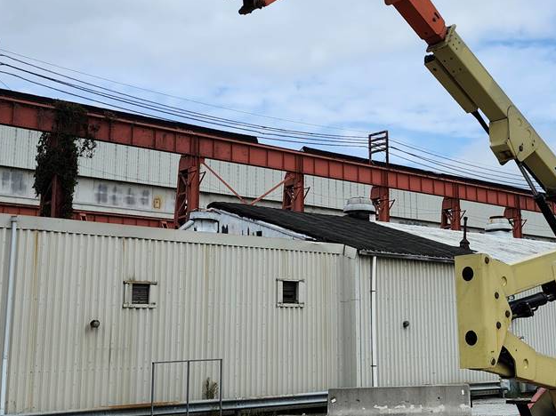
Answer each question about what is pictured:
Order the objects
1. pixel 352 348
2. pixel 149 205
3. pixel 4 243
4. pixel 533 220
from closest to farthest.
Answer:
pixel 4 243, pixel 352 348, pixel 149 205, pixel 533 220

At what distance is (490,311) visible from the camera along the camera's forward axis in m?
6.65

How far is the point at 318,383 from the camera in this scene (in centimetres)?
2181

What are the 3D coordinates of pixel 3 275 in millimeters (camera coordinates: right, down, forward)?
(-5314, 1288, 17609)

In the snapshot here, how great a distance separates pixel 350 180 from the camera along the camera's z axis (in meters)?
35.4

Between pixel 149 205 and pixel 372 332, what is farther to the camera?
pixel 149 205

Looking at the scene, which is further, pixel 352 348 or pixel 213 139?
pixel 213 139

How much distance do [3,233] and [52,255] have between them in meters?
1.08

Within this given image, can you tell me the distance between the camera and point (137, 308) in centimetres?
1922

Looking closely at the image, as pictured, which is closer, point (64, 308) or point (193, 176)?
point (64, 308)

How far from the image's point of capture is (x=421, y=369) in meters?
23.6

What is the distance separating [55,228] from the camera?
18.4m

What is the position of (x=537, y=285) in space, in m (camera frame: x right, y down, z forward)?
(2.37, 0.71, 7.53)

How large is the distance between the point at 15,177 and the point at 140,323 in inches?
970

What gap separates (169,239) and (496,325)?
13.8m

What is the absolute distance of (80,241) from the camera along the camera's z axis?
736 inches

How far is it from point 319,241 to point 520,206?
22183 millimetres

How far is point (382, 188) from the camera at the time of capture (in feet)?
123

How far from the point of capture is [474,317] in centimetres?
666

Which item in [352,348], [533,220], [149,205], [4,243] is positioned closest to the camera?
[4,243]

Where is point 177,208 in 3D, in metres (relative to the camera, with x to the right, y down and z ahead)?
(-3.51, -0.02, 31.13)

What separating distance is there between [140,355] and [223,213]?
7.86 m

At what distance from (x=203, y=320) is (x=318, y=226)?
646cm
